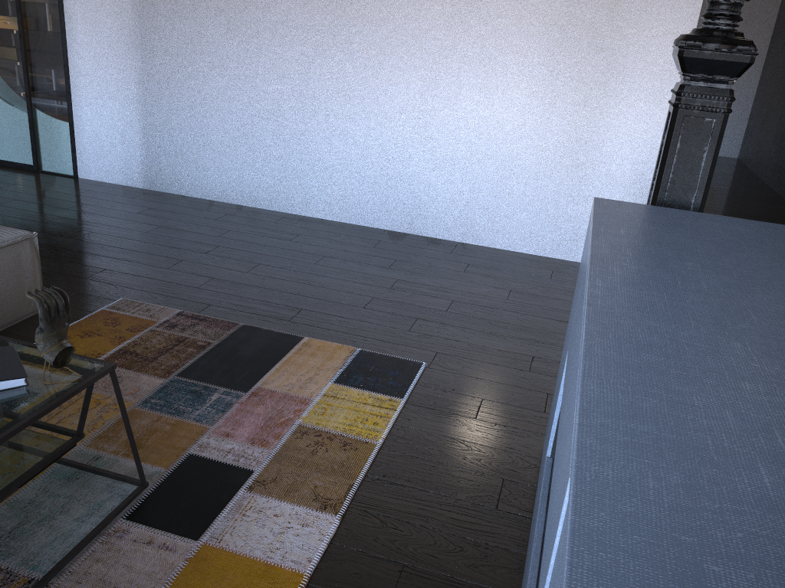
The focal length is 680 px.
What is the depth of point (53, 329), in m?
1.520
